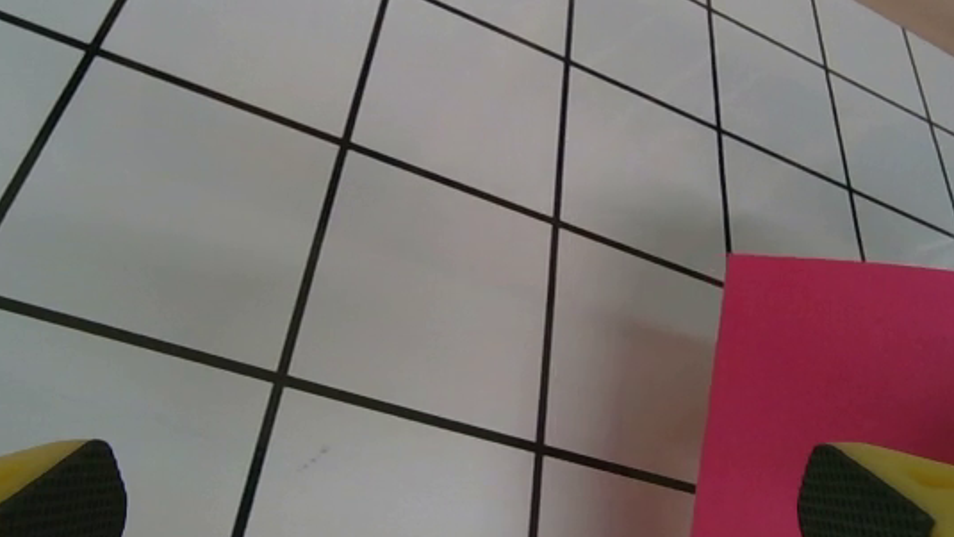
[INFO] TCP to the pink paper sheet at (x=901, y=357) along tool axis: 108 millimeters.
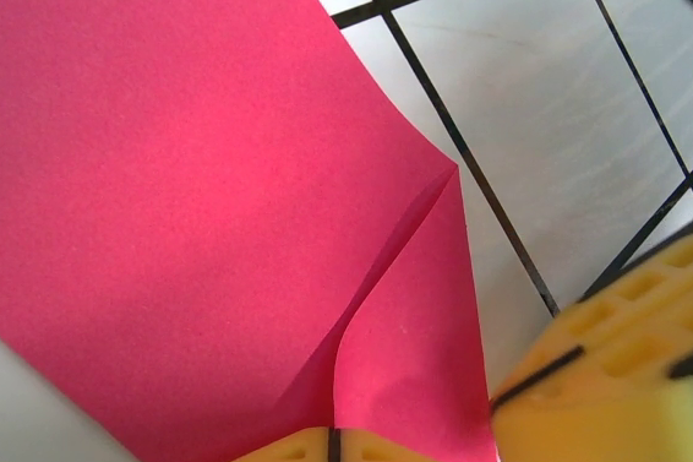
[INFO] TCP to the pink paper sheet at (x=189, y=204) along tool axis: 21 millimeters.
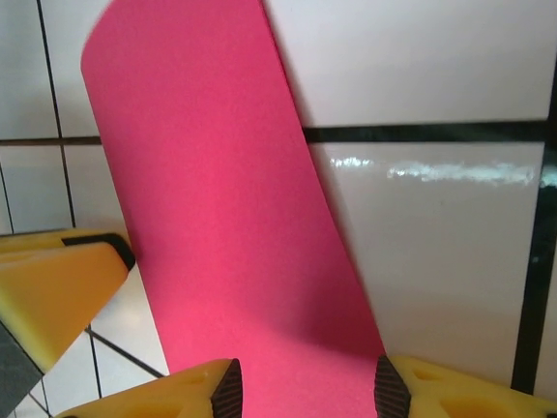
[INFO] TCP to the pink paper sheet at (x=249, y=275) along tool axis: 30 millimeters.
